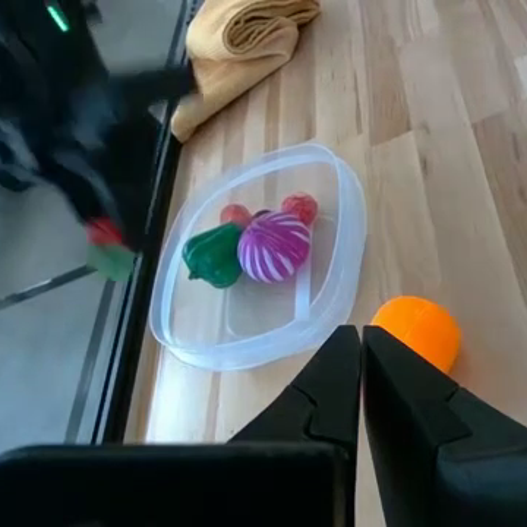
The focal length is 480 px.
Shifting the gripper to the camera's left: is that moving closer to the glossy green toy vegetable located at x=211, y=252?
Yes
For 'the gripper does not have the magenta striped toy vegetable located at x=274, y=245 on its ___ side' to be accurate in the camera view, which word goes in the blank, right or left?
Right
